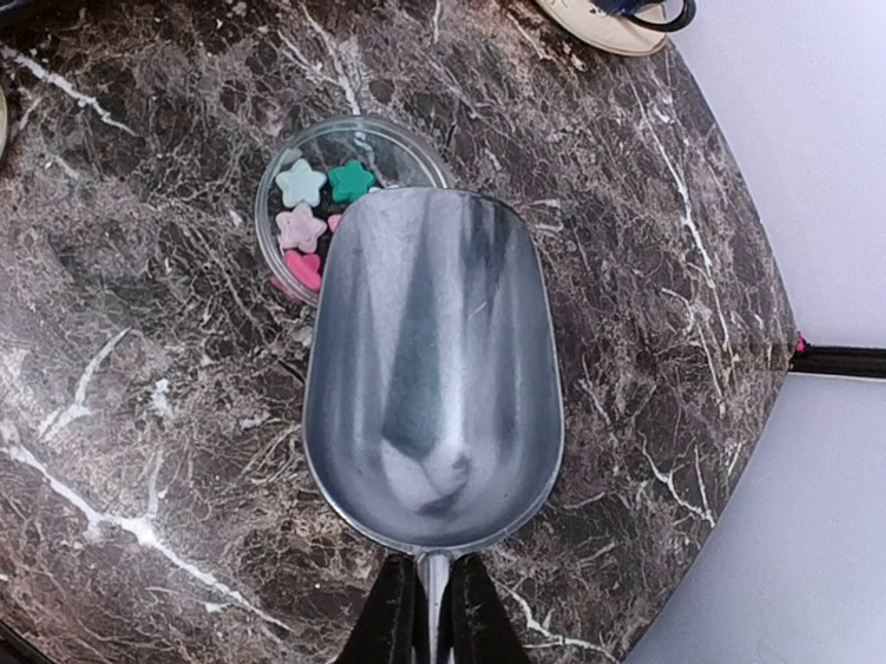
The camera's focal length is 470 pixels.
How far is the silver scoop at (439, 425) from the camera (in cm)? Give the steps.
True size ≈ 5.6 cm
Edges: (303, 425), (562, 425)
Apparent size = 562 - 303 = 259 px
Depth = focal length * true size / apparent size = 470 * 5.6 / 259 = 10.2 cm
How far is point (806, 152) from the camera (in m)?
0.373
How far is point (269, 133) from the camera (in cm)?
22.1
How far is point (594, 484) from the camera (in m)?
0.325
